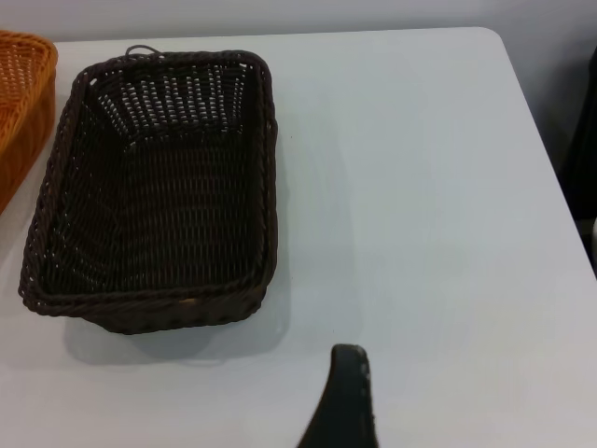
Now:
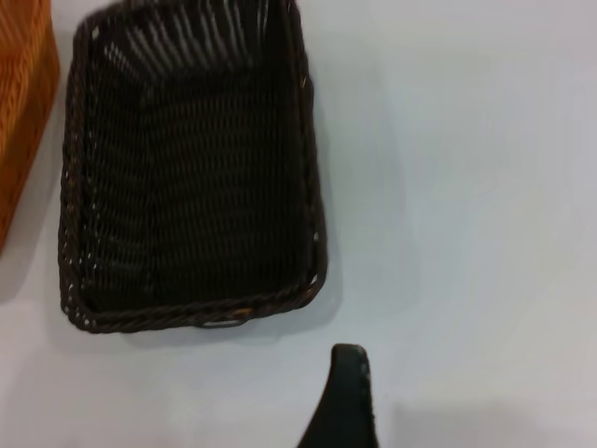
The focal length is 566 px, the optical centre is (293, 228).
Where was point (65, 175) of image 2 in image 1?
[46, 183]
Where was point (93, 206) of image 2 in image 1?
[65, 215]
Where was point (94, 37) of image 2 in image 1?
[91, 84]
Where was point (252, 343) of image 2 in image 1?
[198, 362]
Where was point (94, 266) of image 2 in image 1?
[56, 265]
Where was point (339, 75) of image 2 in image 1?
[303, 142]
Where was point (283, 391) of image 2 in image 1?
[223, 408]
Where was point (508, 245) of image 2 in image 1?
[445, 286]
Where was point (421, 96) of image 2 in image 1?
[373, 163]
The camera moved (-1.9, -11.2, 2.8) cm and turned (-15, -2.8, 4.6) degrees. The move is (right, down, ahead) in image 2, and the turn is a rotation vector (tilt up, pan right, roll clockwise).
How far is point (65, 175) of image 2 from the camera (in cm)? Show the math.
Same point in image 1: (46, 183)
Lens distortion: small
With the camera's turn undone = (46, 183) rotated by (15, 2.8, -4.6) degrees = (58, 50)
Shift in y = 50 - 175 = -125 px
Pixels from centre = 50 - 228 = -178 px
Depth = (focal length · move down - pixels from centre · move ahead) / shift = (566 · (-11.2) - (-178) · 2.8) / (-125) = (-6339.2 - (-498.4)) / (-125) = -5840.8 / (-125) = 46.7 cm
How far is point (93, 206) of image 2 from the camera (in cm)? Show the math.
Same point in image 1: (65, 215)
Lens distortion: small
With the camera's turn undone = (65, 215) rotated by (15, 2.8, -4.6) degrees = (83, 82)
Shift in y = 82 - 206 = -124 px
Pixels from centre = 82 - 228 = -146 px
Depth = (focal length · move down - pixels from centre · move ahead) / shift = (566 · (-11.2) - (-146) · 2.8) / (-124) = (-6339.2 - (-408.8)) / (-124) = -5930.4 / (-124) = 47.8 cm
